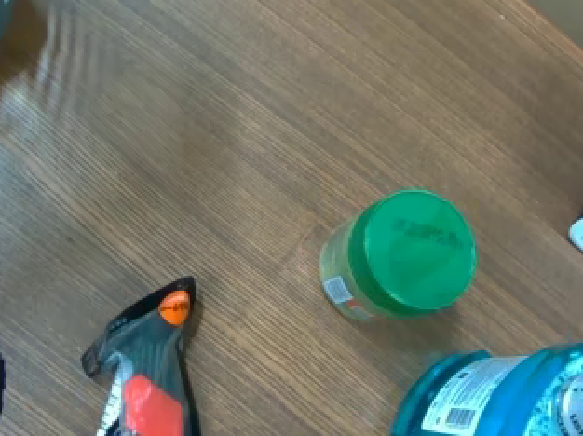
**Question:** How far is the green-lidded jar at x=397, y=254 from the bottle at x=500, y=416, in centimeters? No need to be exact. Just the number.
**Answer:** 9

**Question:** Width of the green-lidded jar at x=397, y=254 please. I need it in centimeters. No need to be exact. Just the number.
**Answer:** 6

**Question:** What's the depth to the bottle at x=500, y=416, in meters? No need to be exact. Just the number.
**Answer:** 0.28

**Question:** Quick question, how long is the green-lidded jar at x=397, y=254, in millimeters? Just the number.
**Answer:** 92

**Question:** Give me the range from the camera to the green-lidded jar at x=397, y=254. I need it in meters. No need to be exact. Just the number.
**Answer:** 0.32

